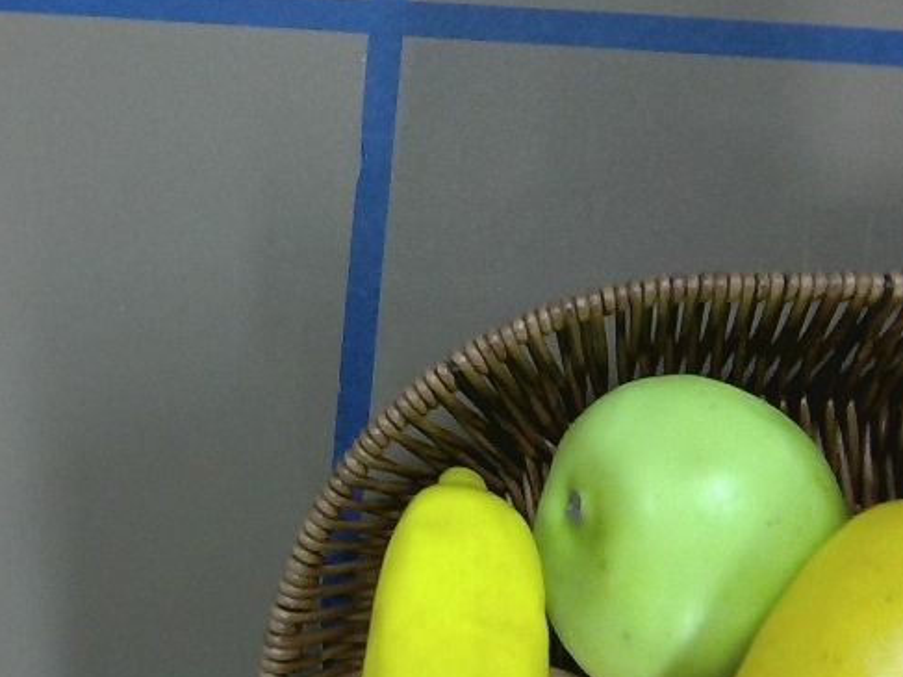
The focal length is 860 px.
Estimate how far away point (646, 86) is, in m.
0.242
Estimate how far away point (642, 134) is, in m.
0.243
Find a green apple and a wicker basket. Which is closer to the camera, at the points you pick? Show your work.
Green apple: at (686, 501), depth ≈ 17.7 cm
Wicker basket: at (839, 347), depth ≈ 21.6 cm
Comparison: 17.7 < 21.6
Closer to the camera: green apple
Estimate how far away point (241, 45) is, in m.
0.252
